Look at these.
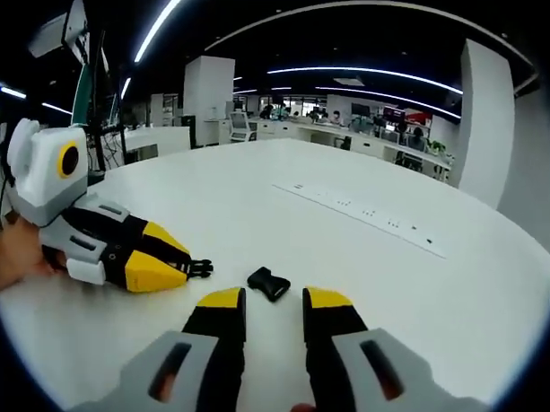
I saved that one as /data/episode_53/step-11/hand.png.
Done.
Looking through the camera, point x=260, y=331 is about 114 mm away.
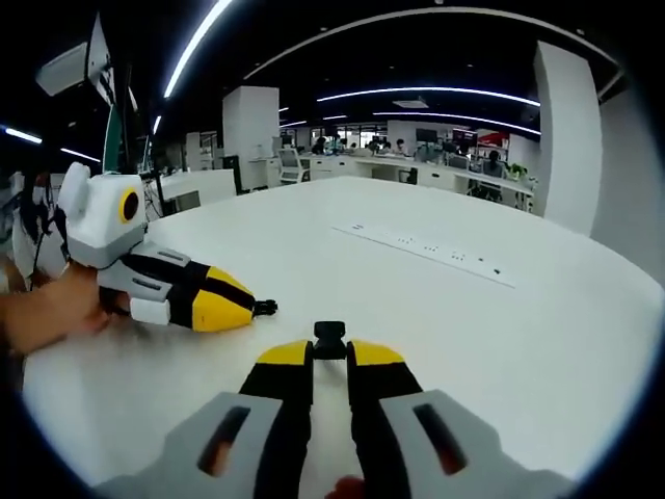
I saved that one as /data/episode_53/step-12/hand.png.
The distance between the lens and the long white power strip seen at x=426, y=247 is 305 mm.
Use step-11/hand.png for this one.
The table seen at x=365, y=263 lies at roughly 176 mm from the camera.
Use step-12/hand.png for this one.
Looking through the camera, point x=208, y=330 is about 150 mm away.
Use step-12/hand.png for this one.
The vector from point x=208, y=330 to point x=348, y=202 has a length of 453 mm.
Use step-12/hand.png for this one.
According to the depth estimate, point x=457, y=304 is 194 mm from the camera.
